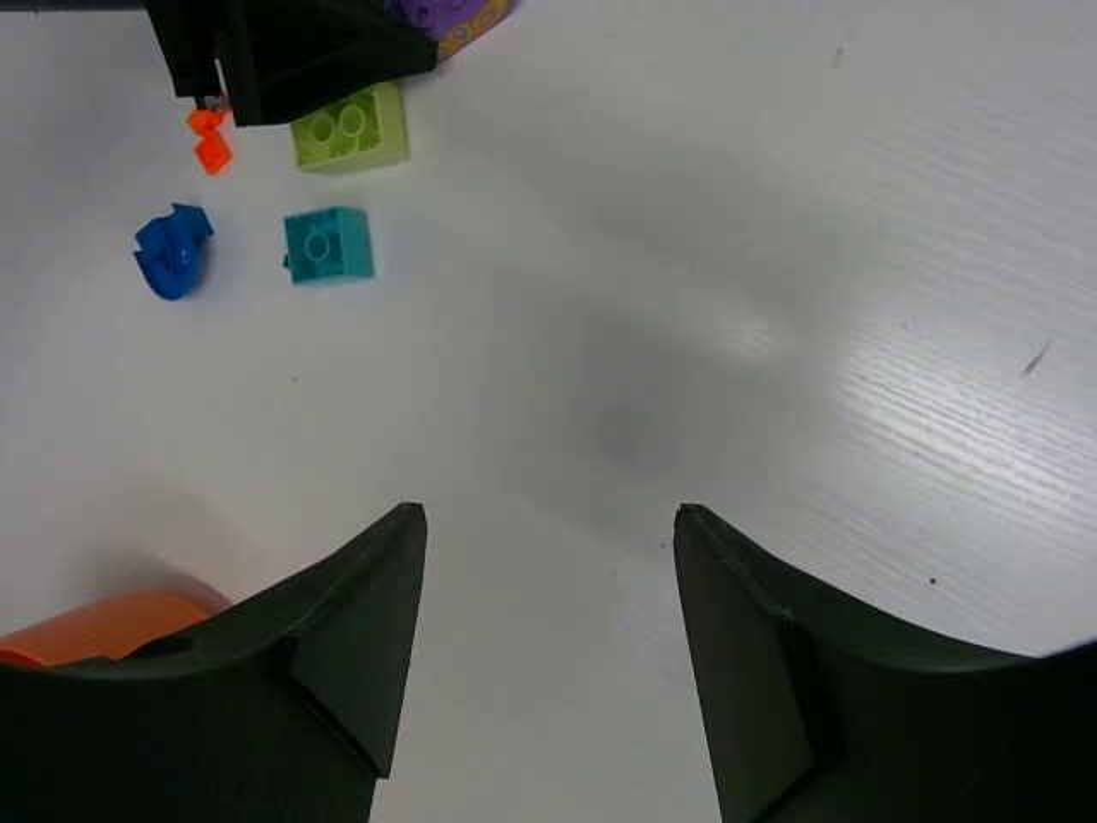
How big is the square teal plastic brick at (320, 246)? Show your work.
Actual size ≈ 3.8 cm
Edges: (288, 251), (368, 241)
Apparent size = √((368 - 288)² + (251 - 241)²) = 81 px
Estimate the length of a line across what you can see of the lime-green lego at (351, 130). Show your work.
Actual size ≈ 5.2 cm
Edges: (296, 142), (403, 119)
Apparent size = √((403 - 296)² + (142 - 119)²) = 109 px
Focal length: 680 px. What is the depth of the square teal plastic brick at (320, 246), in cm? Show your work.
Distance from the camera = focal length × actual size / apparent size = 680 × 3.8 / 81 = 31.9 cm
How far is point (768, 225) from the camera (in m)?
0.266
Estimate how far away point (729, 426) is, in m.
0.281
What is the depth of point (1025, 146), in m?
0.236
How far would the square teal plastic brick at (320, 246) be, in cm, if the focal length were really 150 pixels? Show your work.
Distance from the camera = focal length × actual size / apparent size = 150 × 3.8 / 81 = 7.0 cm
